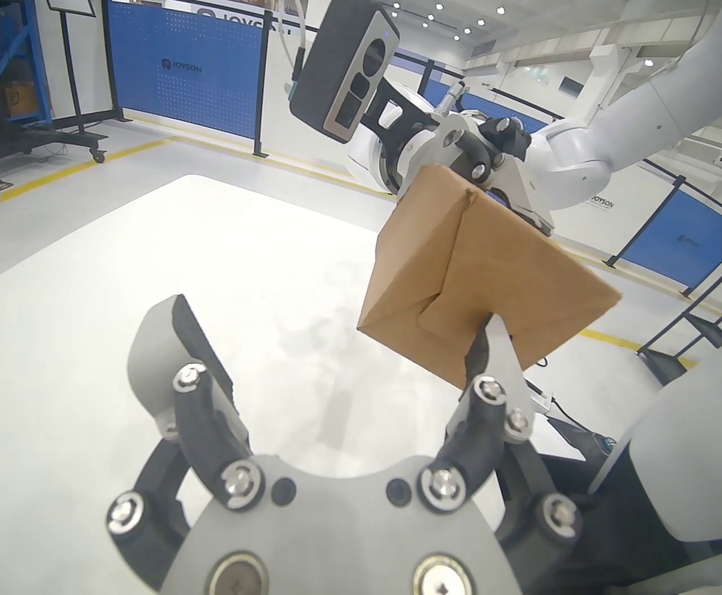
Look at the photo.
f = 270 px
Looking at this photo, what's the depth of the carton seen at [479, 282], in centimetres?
11.0
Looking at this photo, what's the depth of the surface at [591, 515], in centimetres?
51.3
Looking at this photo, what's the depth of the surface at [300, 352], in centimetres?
32.8
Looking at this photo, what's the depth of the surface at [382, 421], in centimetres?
29.1
